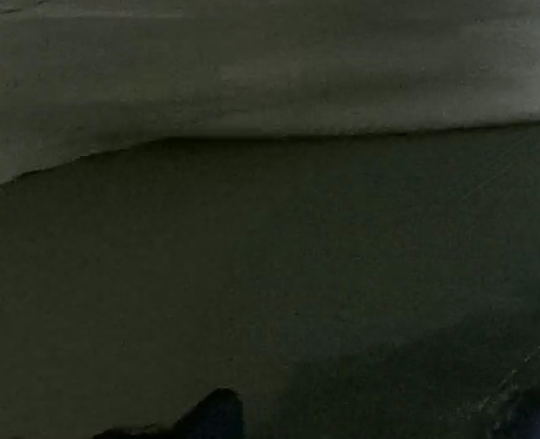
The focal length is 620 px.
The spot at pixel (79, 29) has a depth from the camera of 33 cm.
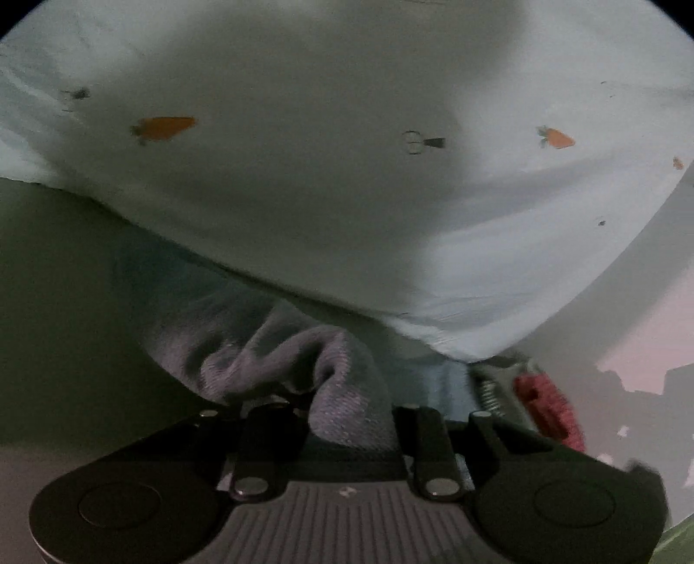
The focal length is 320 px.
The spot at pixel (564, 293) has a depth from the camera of 64 cm.
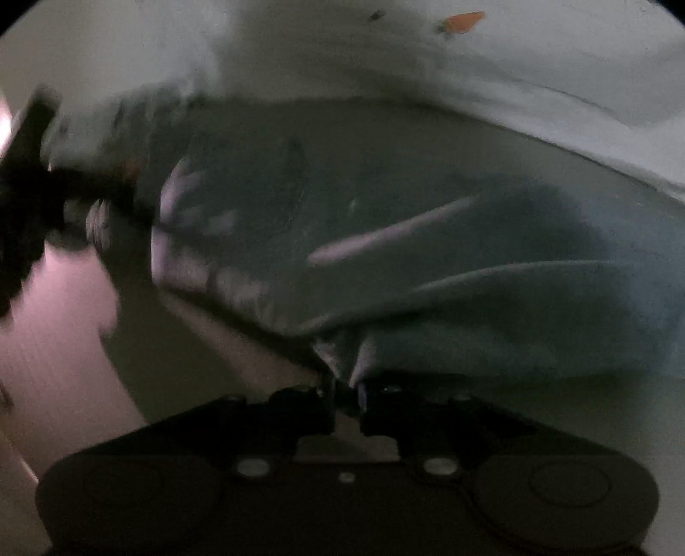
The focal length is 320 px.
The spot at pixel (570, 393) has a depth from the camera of 15 cm.
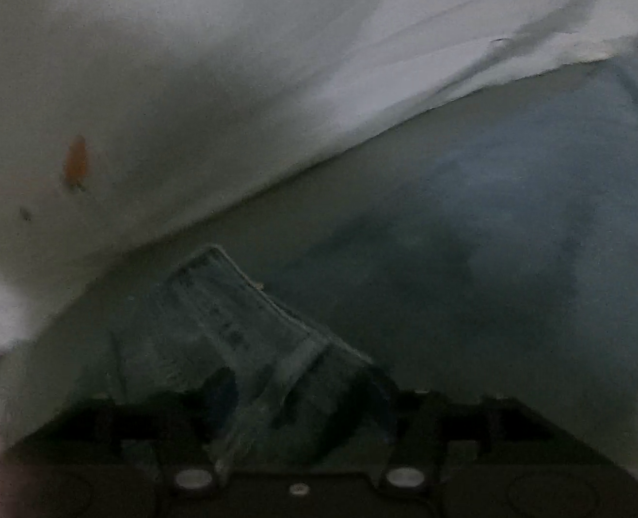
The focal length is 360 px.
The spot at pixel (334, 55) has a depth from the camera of 30 cm.
